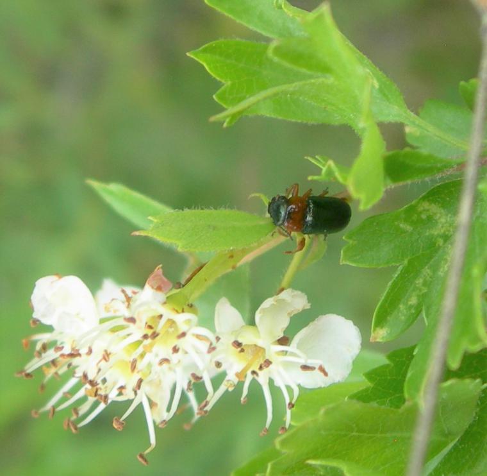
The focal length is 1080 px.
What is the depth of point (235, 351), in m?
0.092
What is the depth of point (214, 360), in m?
0.092
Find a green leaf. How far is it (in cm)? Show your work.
Location: (209, 229)
Endpoints: (136, 233), (273, 229)
Size in the image = √((273 - 136)² + (233 - 229)²) = 137 px
True size ≈ 1.1 cm
Depth = focal length × true size / size in the image = 1080 × 1.1 / 137 = 8.7 cm
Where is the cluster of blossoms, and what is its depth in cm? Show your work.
Location: (173, 351)
Endpoints: (24, 344), (355, 354)
Size in the image = √((355 - 24)² + (354 - 344)²) = 331 px
True size ≈ 2.8 cm
Depth = focal length × true size / size in the image = 1080 × 2.8 / 331 = 9.1 cm
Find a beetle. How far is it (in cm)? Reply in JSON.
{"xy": [309, 212], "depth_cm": 9.2}
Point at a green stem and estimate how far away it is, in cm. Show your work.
Location: (218, 271)
Endpoints: (168, 303), (279, 235)
Size in the image = √((279 - 168)² + (303 - 235)²) = 130 px
True size ≈ 1.1 cm
Depth = focal length × true size / size in the image = 1080 × 1.1 / 130 = 9.1 cm
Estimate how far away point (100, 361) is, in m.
0.093
